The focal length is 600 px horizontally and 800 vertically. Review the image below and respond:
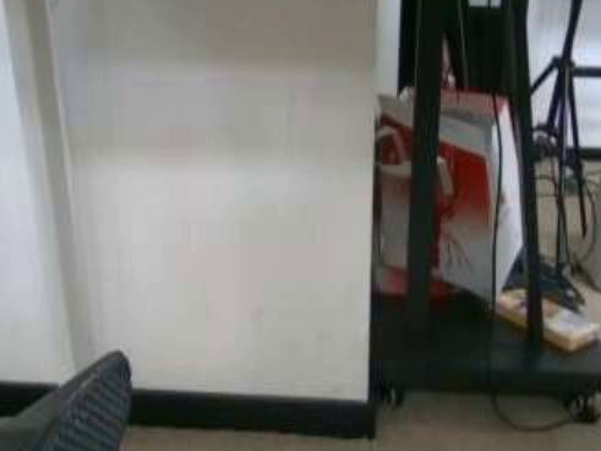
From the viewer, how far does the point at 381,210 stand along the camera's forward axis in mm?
1086

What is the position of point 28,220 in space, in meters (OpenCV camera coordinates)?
(-0.403, -0.003, 0.908)

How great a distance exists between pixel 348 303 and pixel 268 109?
0.24m

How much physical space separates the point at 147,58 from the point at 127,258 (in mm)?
222

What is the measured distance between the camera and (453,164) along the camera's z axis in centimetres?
100.6

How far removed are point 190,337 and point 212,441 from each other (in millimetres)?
126

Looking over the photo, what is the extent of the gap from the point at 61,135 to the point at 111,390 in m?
0.77

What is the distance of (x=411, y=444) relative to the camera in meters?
0.90

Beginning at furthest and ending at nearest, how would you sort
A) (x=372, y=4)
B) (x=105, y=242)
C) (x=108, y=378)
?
(x=105, y=242) → (x=372, y=4) → (x=108, y=378)

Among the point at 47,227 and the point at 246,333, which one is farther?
the point at 246,333

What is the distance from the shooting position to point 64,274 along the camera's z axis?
0.82m

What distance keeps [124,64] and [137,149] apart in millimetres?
88

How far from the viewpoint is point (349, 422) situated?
35.97 inches

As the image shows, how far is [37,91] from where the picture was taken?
789 millimetres

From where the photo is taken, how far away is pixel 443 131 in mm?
1004

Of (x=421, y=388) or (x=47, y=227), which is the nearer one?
(x=47, y=227)

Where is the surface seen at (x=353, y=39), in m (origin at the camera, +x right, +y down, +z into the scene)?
(0.072, -0.182, 0.806)

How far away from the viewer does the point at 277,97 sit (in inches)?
32.62

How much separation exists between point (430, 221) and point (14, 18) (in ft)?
2.07

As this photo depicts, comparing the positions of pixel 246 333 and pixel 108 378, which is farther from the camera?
pixel 246 333

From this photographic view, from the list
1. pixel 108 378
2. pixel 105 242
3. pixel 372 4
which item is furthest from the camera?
pixel 105 242

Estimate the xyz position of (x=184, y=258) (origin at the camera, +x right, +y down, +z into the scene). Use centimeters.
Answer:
(-16.9, 3.9, 89.0)

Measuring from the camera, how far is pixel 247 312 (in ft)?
2.95
